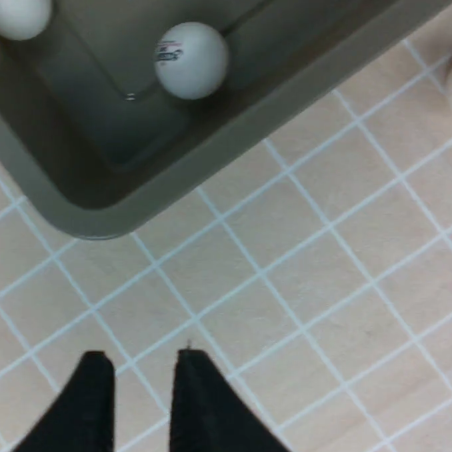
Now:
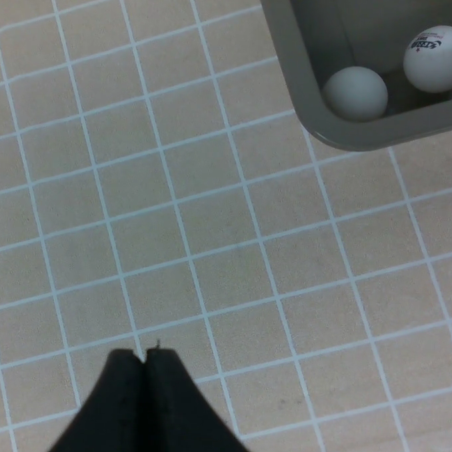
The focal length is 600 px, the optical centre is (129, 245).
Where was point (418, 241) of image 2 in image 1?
[245, 257]
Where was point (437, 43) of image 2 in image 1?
[177, 52]
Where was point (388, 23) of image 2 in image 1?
[135, 31]
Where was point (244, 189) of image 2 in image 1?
[56, 264]
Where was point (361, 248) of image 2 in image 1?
[192, 284]
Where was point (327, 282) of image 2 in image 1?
[172, 331]
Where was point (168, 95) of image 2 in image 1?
out of view
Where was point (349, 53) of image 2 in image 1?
[107, 79]
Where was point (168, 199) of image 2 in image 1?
out of view
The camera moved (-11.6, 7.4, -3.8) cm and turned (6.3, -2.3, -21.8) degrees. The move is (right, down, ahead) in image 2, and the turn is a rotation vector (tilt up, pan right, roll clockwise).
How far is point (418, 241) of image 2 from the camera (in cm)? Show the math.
Match in image 1: (245, 257)
Lens distortion: small
Corrected for the turn = (245, 257) rotated by (-6.3, 2.3, 21.8) degrees = (246, 370)
Shift in x = 246 - 418 = -172 px
Pixels from centre = 246 - 129 = 117 px
Depth = (focal length * move right - pixels from centre * move ahead) / shift = (600 * (-11.6) - 117 * (-3.8)) / (-172) = (-6960 - (-444.6)) / (-172) = -6515.4 / (-172) = 37.9 cm
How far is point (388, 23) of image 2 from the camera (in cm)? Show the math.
Match in image 1: (135, 31)
Lens distortion: small
Corrected for the turn = (135, 31) rotated by (-6.3, 2.3, 21.8) degrees = (223, 122)
Shift in x = 223 - 388 = -165 px
Pixels from centre = 223 - 129 = 94 px
Depth = (focal length * move right - pixels from centre * move ahead) / shift = (600 * (-11.6) - 94 * (-3.8)) / (-165) = (-6960 - (-357.2)) / (-165) = -6602.8 / (-165) = 40.0 cm
